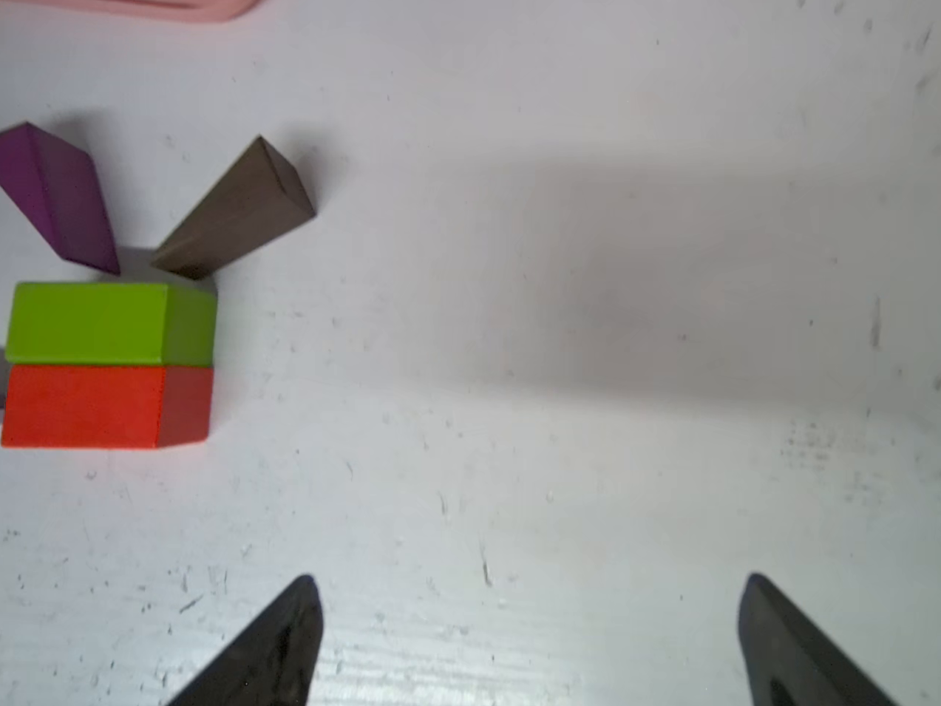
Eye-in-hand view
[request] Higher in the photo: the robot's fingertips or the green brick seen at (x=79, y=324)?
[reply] In the photo, the green brick seen at (x=79, y=324) appears higher than the robot's fingertips.
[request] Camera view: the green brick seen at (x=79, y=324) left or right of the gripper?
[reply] Measured against the claw, the green brick seen at (x=79, y=324) lies left.
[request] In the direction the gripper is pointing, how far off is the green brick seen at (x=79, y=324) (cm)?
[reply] The approach-axis offset between the TCP and the green brick seen at (x=79, y=324) is 10.5 centimetres.
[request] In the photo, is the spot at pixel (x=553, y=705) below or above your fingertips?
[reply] The spot at pixel (x=553, y=705) appears below the fingertips in the photo.
